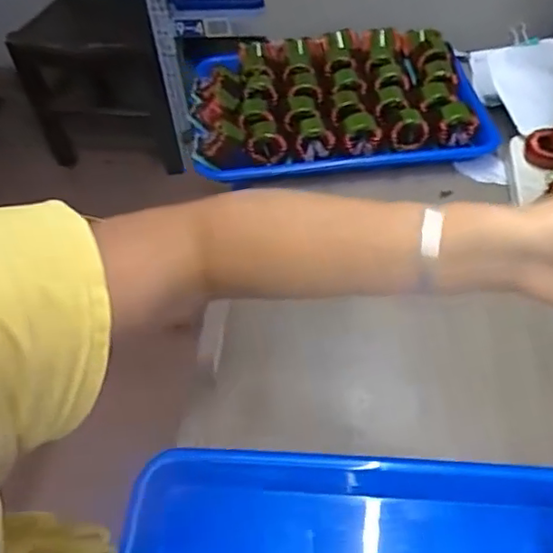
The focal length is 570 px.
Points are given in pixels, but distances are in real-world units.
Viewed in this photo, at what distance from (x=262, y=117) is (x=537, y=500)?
17.75 inches

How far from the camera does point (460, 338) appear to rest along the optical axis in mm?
509

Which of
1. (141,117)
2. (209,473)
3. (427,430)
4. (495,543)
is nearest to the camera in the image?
(495,543)

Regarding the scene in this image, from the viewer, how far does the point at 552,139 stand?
22.88 inches

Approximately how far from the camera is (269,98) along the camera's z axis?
67.7 cm

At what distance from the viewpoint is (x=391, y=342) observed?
1.735ft

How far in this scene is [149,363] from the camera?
0.532 meters

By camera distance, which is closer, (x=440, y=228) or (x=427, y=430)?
(x=440, y=228)

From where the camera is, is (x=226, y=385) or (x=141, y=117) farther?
(x=141, y=117)

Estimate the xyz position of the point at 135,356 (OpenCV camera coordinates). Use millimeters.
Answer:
(-131, 74, 529)

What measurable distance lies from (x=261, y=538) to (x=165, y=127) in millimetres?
1603

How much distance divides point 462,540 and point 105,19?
1735 millimetres

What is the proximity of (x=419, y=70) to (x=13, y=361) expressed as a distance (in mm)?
615

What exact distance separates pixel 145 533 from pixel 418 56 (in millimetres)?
623

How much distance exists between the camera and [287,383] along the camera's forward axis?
0.541m

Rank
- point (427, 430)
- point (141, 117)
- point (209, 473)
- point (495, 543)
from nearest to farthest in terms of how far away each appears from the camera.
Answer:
point (495, 543)
point (209, 473)
point (427, 430)
point (141, 117)

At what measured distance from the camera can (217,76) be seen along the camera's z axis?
2.305ft

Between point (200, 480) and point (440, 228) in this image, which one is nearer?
point (440, 228)

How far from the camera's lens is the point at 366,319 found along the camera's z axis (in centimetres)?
53.7

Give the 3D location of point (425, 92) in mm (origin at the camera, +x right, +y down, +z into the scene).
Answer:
(171, -212, 660)

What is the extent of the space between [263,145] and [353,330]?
0.224 m

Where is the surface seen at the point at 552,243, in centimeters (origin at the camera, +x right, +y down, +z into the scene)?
(13.9, -1.7, 28.9)

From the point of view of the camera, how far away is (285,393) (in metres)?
0.538
